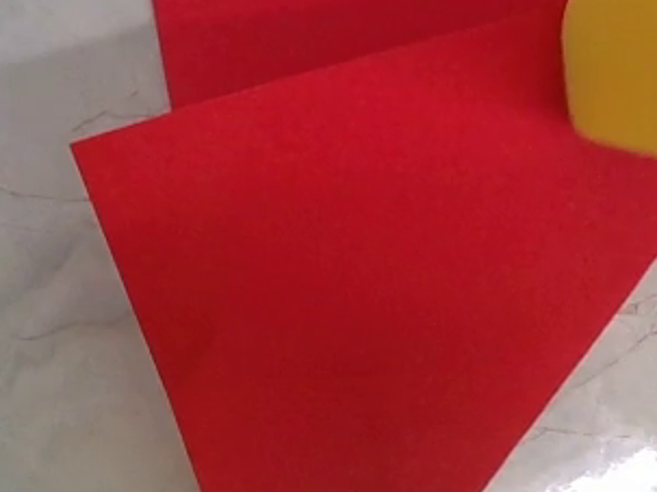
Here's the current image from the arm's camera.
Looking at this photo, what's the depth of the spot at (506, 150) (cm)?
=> 12.8cm
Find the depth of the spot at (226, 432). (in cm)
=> 12.4cm
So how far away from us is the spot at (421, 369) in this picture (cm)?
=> 12.9cm
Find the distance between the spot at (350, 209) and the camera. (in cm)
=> 12.5cm
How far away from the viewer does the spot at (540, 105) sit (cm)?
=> 12.8cm
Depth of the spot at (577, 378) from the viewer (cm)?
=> 13.7cm
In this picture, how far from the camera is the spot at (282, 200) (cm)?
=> 12.3cm
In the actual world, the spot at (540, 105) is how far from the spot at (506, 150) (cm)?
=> 0.9cm
